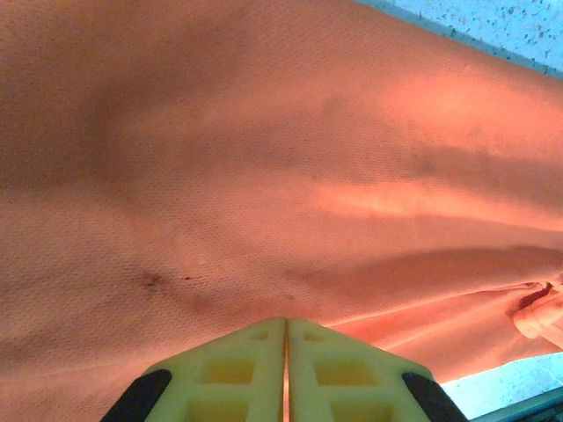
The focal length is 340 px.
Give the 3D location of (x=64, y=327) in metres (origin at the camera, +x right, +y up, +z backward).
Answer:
(-0.080, -0.043, -0.125)

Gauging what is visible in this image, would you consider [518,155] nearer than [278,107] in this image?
No

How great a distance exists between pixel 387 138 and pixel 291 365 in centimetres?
11.8

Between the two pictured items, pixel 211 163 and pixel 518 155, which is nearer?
pixel 211 163

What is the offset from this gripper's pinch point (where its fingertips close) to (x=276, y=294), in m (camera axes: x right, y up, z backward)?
(-0.003, -0.004, -0.064)

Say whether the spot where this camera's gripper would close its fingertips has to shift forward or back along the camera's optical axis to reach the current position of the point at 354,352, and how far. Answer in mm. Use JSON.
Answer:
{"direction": "back", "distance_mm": 23}

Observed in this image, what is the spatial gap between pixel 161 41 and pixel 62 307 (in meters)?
0.099

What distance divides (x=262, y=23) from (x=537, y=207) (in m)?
0.205

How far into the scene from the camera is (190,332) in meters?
0.144

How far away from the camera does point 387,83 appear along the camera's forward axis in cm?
14.5

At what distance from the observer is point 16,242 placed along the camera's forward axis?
10.8cm

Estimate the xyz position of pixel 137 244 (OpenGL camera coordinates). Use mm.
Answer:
(-53, -13, -126)

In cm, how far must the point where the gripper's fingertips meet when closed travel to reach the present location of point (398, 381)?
3.9

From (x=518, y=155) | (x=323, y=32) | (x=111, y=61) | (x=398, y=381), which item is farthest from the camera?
(x=518, y=155)

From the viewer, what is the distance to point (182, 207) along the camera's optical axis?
0.419 feet

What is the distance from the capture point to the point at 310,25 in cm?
12.2

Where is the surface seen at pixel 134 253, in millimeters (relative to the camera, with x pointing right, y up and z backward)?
(-55, -16, -127)

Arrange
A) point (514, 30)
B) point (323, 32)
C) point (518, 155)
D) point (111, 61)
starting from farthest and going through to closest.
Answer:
point (518, 155) > point (514, 30) > point (323, 32) > point (111, 61)

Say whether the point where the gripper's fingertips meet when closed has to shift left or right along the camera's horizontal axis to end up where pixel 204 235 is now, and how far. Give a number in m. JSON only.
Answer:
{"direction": "left", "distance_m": 0.032}

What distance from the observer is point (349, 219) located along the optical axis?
0.163 metres

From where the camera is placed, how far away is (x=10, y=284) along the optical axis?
0.112 meters

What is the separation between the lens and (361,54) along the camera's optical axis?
13.5cm

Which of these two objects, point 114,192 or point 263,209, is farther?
point 263,209

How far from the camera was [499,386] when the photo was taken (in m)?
0.327

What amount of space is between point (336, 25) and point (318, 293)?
116 mm

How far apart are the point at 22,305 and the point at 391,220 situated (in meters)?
0.159
